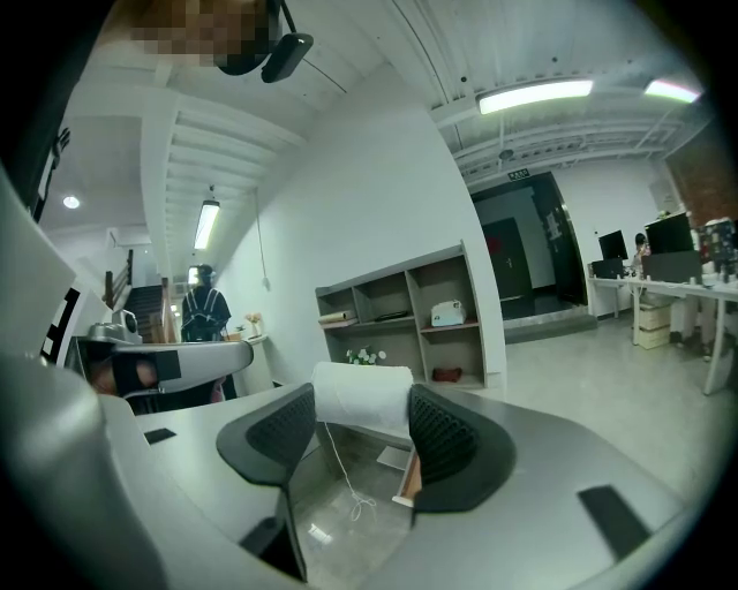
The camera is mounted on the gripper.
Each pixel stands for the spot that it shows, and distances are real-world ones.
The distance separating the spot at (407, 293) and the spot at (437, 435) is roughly 798 millimeters.
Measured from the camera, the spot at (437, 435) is 72 millimeters away.
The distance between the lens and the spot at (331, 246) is 1093 millimeters.
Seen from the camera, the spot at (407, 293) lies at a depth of 849 millimeters.
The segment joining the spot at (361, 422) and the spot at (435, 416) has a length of 52 millimeters.
